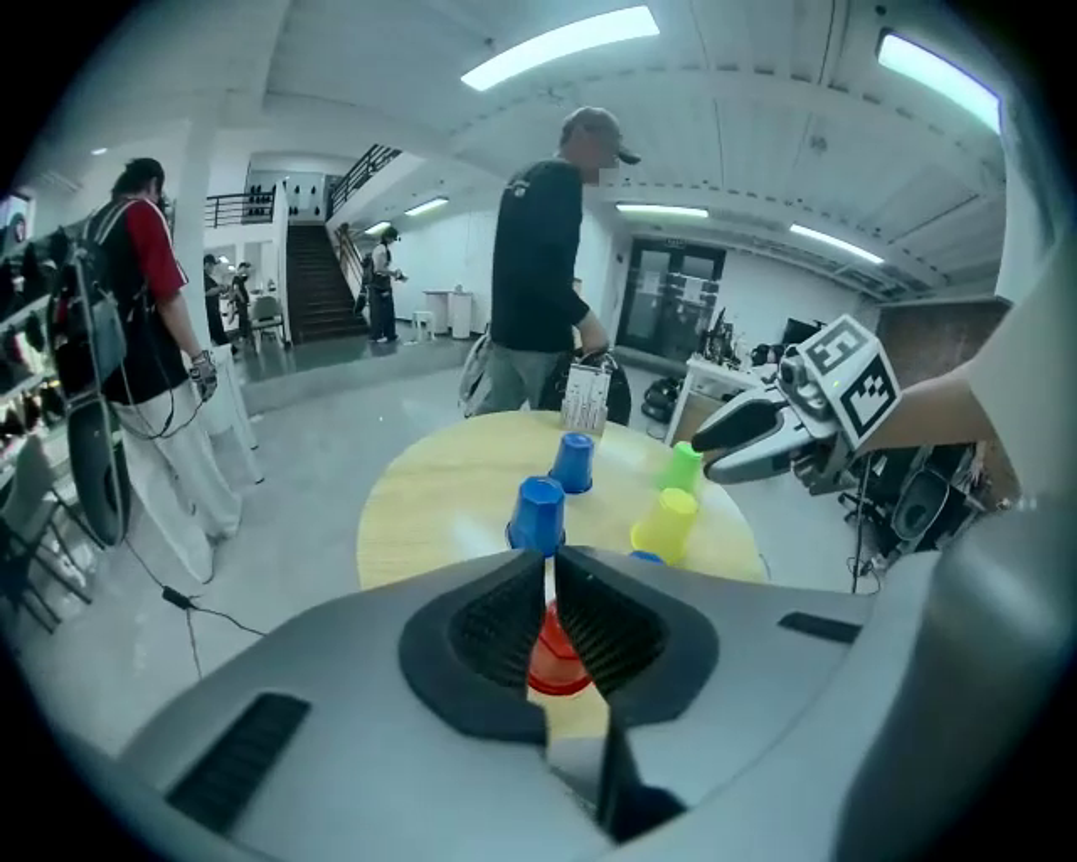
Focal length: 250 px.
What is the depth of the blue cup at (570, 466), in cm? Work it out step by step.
Physical size ≈ 9.0 cm
Opposite edges: (569, 492), (572, 433)
Size in the image = sqrt((572 - 569)^2 + (492 - 433)^2) = 59 px
Depth = focal length * physical size / size in the image = 250 * 9.0 / 59 = 38.1 cm
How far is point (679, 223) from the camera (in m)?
3.23
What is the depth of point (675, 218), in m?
3.12
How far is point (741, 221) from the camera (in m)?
2.45
